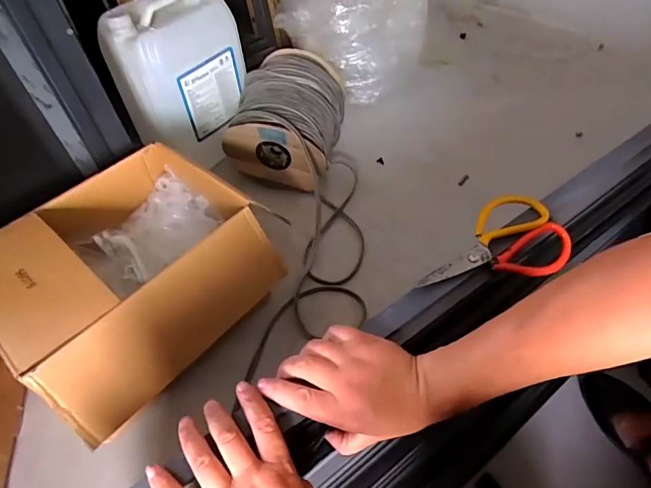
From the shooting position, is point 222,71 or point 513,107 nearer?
point 222,71

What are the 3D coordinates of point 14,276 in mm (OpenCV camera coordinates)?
(-462, 48, 655)

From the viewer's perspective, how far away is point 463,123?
1462 mm

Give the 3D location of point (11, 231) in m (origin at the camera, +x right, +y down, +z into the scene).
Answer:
(-0.510, -0.020, 0.716)

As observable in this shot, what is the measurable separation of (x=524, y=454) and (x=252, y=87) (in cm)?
95.9

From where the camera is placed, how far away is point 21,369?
564mm

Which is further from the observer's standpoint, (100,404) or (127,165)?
(127,165)

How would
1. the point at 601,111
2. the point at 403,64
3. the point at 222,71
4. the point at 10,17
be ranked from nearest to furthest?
the point at 10,17 → the point at 222,71 → the point at 403,64 → the point at 601,111

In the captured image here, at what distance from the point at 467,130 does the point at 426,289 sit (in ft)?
3.792

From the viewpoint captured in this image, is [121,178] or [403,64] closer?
[121,178]

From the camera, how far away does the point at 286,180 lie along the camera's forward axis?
1160 mm

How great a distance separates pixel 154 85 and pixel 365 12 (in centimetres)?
57.5

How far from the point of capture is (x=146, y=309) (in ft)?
2.081

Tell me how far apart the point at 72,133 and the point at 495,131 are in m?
1.270

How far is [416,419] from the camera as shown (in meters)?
0.381

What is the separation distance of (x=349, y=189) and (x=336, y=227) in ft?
0.478

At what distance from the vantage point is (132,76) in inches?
40.47

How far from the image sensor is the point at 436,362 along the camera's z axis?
390mm

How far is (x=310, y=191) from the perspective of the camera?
1164 mm

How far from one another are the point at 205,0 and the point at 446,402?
1.021 metres

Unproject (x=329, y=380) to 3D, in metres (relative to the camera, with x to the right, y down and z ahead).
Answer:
(0.004, 0.117, 0.377)

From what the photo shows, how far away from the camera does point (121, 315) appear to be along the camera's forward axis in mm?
618

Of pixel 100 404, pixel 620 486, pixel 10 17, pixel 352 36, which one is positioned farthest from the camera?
pixel 352 36
